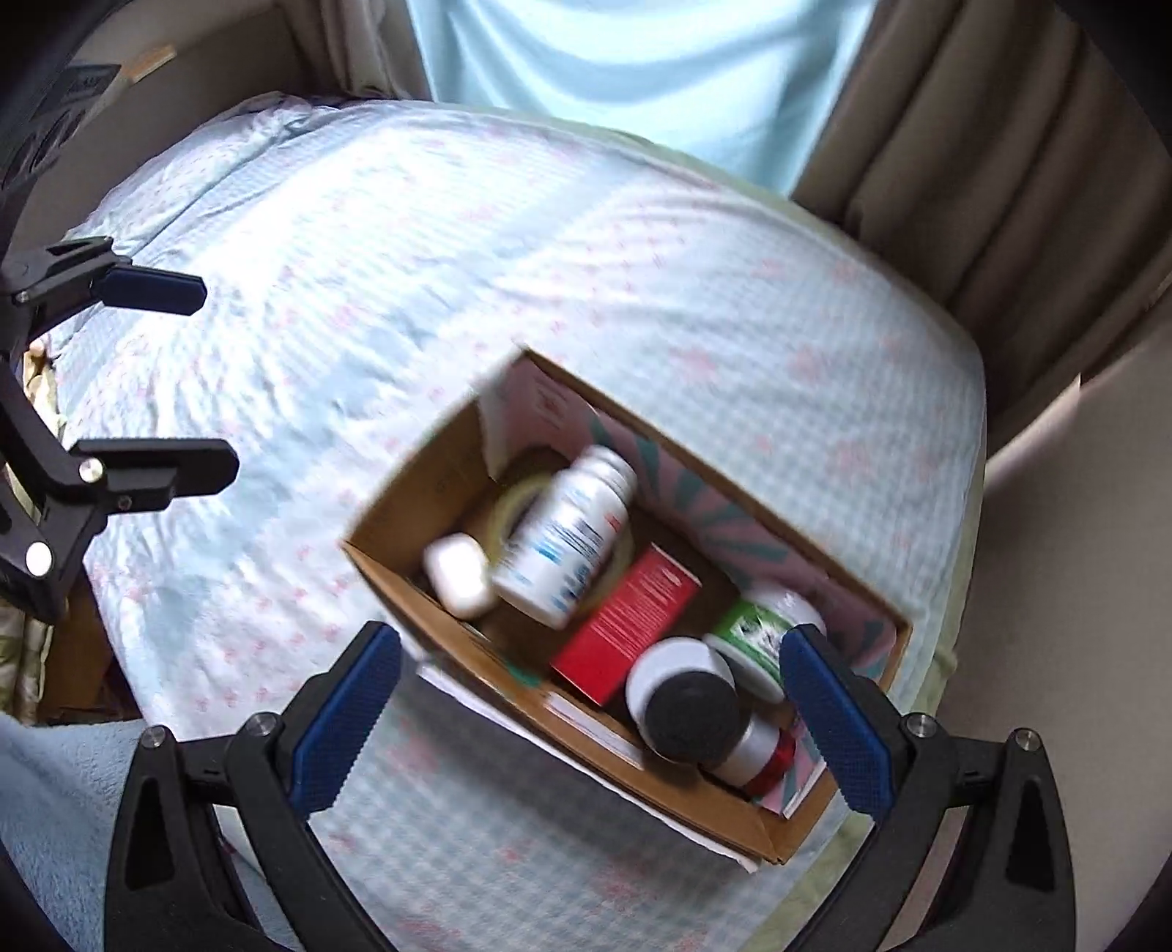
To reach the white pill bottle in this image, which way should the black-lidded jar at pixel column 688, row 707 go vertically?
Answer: up
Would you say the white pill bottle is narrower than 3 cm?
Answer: no
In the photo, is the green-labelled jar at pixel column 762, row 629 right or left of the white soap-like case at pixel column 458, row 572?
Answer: right
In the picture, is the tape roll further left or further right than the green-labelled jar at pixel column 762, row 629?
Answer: left
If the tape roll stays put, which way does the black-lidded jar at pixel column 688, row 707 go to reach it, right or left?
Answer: left
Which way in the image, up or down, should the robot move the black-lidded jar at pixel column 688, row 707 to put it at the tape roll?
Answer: up
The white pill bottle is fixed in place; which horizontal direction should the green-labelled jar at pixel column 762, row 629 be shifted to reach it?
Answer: left
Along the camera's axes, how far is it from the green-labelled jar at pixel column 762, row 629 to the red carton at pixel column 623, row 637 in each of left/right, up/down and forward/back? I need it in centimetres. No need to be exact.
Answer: left by 8 / down by 1 / forward by 2
